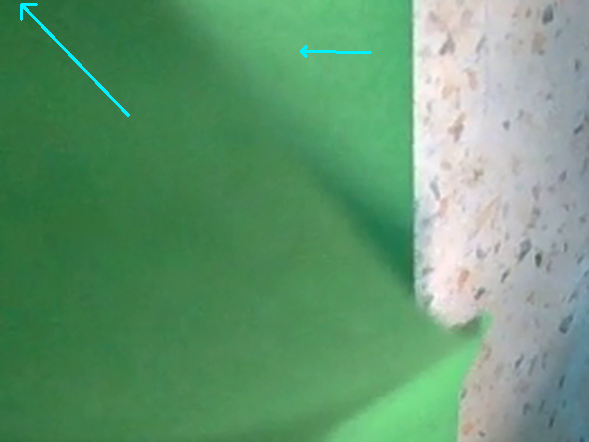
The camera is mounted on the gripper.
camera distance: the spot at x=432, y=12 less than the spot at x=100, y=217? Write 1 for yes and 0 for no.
0
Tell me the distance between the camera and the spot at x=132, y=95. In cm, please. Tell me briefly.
It's roughly 6.3 centimeters from the lens.
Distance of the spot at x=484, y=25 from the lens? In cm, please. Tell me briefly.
The depth is 9.8 centimeters.
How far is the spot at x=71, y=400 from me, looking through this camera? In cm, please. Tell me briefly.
Maybe 6.7 centimeters.
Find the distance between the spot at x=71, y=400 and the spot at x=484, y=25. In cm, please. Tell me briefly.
roughly 6.0 centimeters
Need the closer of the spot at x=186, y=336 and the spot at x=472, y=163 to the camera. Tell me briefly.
The spot at x=186, y=336 sits closer.
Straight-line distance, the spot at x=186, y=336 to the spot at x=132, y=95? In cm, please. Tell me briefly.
They're about 2.2 centimeters apart.
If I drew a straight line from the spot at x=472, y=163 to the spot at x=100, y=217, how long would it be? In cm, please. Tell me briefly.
Best guess: 5.3 centimeters.
